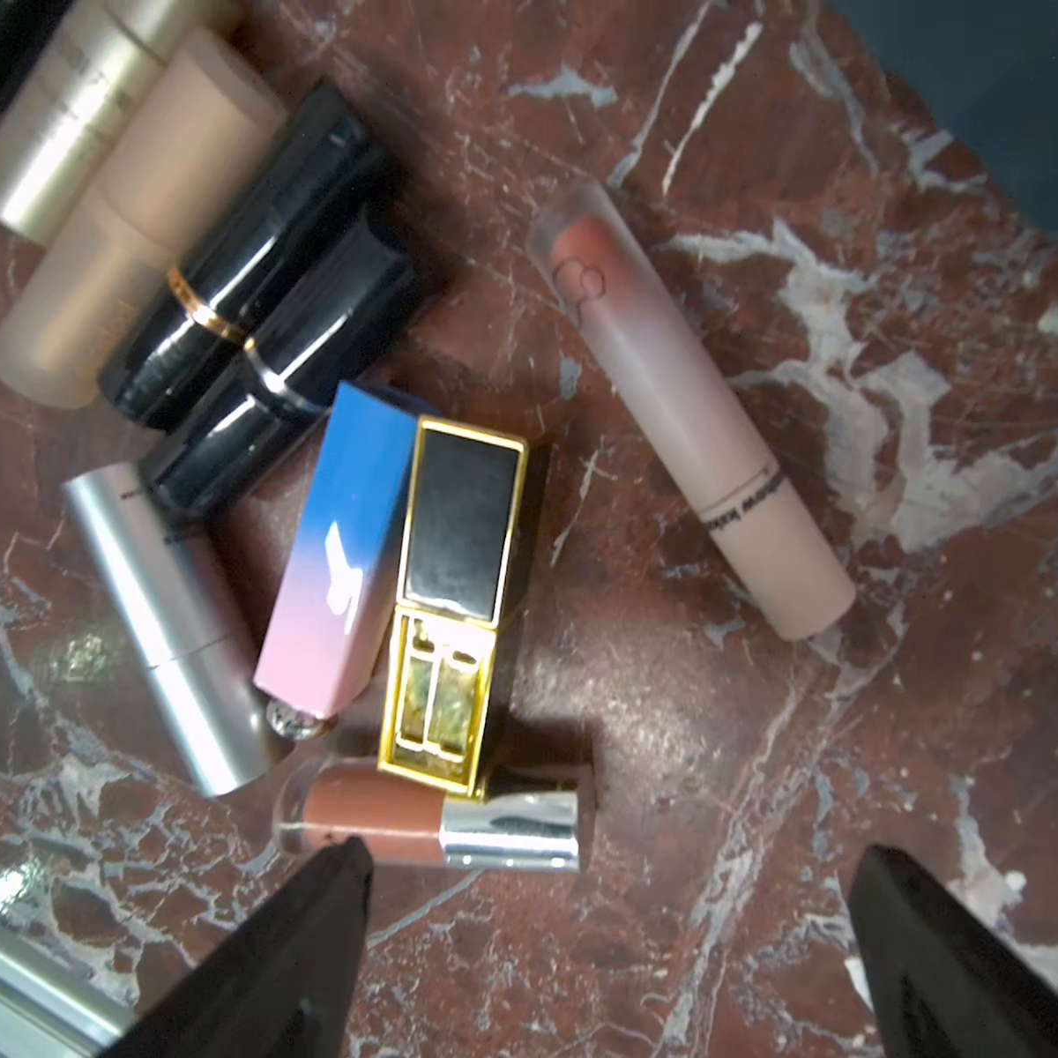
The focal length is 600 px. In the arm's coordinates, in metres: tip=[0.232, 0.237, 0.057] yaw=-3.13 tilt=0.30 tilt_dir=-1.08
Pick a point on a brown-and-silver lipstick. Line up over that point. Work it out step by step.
Brown-and-silver lipstick: at (422, 816)
Spot straight below the gripper: (640, 709)
Gap right in the picture ~ -0.048 m
Gap up in the picture ~ -0.019 m
Picture right, in the arm's axes = (cos(yaw), sin(yaw)) = (cos(-3.13), sin(-3.13)) = (-1.000, -0.012)
Picture up, in the arm's axes = (-sin(yaw), cos(yaw)) = (0.012, -1.000)
Move = gap right * picture right + gap up * picture up = -0.048 * (-1.000, -0.012) + (-0.019) * (0.012, -1.000) = (0.048, 0.020) m
New position = tip + move = (0.232, 0.237) + (0.048, 0.020) = (0.280, 0.257) m
Length of the move = sqrt(0.048**2 + 0.020**2) = 0.052 m
Lined up before the move (within 0.02 m)? 0.052 >= 0.02, so no
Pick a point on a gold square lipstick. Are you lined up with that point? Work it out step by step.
Gold square lipstick: at (457, 604)
Spot straight below the gripper: (640, 709)
Gap right in the picture ~ -0.037 m
Gap up in the picture ~ 0.030 m
Picture right, in the arm's axes = (cos(yaw), sin(yaw)) = (cos(-3.13), sin(-3.13)) = (-1.000, -0.012)
Picture up, in the arm's axes = (-sin(yaw), cos(yaw)) = (0.012, -1.000)
Move = gap right * picture right + gap up * picture up = -0.037 * (-1.000, -0.012) + 0.030 * (0.012, -1.000) = (0.037, -0.030) m
New position = tip + move = (0.232, 0.237) + (0.037, -0.030) = (0.269, 0.207) m
Length of the move = sqrt(0.037**2 + (-0.030)**2) = 0.048 m
Lined up (within 0.02 m)? 0.048 >= 0.02, so no
